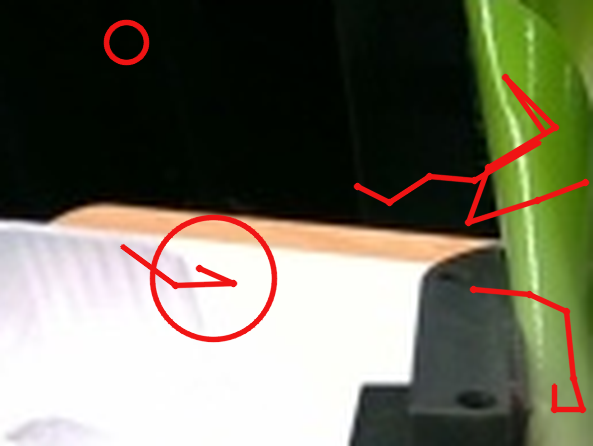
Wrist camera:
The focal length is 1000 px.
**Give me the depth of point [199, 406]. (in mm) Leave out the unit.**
379

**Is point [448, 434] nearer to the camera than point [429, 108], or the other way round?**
point [448, 434]

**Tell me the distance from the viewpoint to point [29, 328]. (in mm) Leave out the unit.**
461

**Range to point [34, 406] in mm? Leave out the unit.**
471

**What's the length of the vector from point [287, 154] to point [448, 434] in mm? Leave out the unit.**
1598

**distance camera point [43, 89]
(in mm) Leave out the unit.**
1545

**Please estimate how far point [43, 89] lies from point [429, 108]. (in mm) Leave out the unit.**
573

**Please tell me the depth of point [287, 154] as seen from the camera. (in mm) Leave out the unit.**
1669

